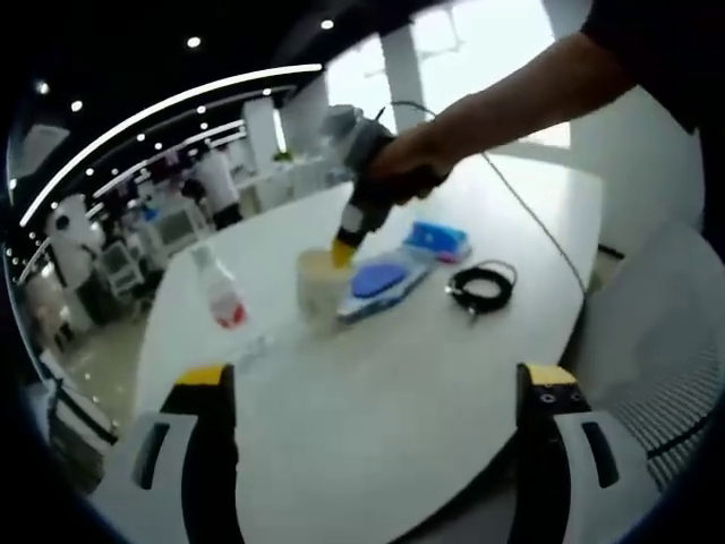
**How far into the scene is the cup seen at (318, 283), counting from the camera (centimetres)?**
28.0 centimetres

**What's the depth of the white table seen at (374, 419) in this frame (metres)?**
0.212 metres

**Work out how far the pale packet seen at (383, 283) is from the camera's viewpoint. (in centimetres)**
39.8 centimetres

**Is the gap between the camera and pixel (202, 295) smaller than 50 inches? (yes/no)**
Yes

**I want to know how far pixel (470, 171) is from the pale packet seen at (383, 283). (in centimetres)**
107.7 centimetres

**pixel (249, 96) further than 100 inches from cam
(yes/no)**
Yes

